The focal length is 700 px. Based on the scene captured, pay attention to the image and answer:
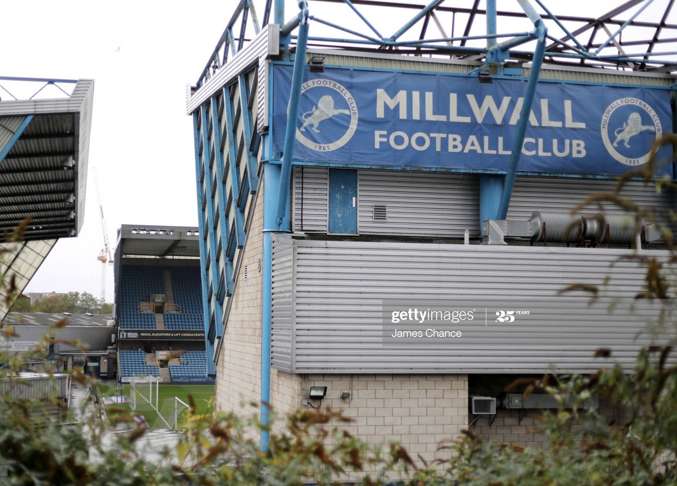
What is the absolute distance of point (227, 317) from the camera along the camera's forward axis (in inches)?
966

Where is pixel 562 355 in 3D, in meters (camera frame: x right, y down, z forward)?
(5.25, 2.63, 16.52)

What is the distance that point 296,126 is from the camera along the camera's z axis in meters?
18.5

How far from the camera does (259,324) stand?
19.6 meters

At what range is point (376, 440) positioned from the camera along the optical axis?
51.0 feet

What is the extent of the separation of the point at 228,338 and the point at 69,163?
43.4 ft

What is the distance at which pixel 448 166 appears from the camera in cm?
1928

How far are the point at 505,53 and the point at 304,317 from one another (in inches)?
385

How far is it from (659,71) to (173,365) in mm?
49669

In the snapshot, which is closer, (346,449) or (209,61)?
(346,449)

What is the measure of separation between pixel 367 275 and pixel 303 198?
12.6 ft

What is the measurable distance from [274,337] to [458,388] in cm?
475

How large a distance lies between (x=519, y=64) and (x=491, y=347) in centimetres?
966

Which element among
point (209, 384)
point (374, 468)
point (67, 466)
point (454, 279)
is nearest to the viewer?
point (67, 466)

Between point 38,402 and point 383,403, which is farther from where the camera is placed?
point 383,403

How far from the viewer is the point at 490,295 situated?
16594 mm

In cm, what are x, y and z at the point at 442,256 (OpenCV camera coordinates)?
(243, 32, 1652)

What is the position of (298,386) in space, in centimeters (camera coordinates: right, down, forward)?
(-89, 321, 1575)

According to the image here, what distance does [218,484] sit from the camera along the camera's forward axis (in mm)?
4539

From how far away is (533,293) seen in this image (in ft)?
55.0

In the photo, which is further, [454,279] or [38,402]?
[454,279]

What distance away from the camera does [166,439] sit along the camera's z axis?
1941 cm

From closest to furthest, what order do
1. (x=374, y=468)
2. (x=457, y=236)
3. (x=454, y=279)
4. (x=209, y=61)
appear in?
(x=374, y=468), (x=454, y=279), (x=457, y=236), (x=209, y=61)
